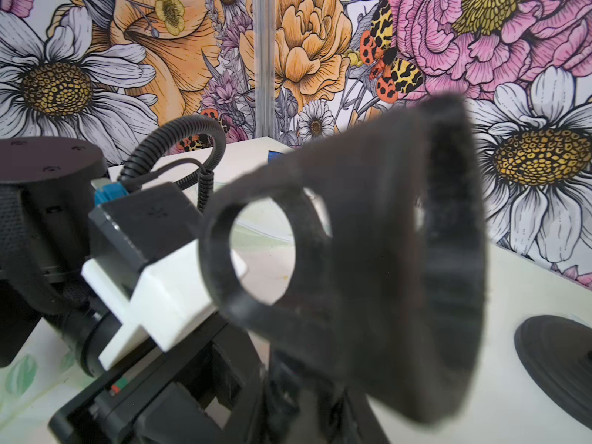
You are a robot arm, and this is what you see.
Check: the point at 141,258 nearer than 0.17 m to camera?
(A) No (B) Yes
Answer: B
Who's farther from the camera here, the point at 393,64 or the point at 576,424?
(A) the point at 393,64 (B) the point at 576,424
Answer: A
depth of the point at 242,63
(A) 1.23 m (B) 0.65 m
Answer: B
Which is further into the scene, the point at 492,195 or the point at 222,349?
(A) the point at 492,195 (B) the point at 222,349
Answer: A
From the point at 393,64, how far is the point at 222,349?
(A) 0.35 m (B) 0.52 m
Answer: B
the point at 497,56 further than 0.75 m from cam
(A) Yes (B) No
Answer: B
